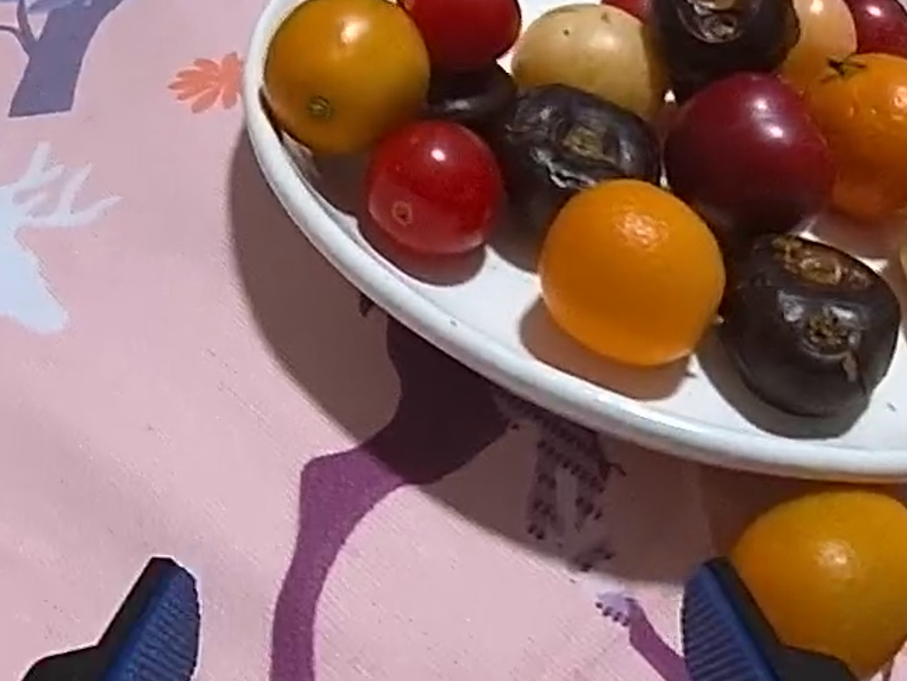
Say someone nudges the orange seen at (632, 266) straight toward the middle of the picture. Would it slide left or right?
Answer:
left
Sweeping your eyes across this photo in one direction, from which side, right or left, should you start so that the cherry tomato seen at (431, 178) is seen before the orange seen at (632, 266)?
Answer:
left
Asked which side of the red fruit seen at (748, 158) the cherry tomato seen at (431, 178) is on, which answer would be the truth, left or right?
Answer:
left
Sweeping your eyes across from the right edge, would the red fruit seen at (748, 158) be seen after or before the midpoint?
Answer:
before
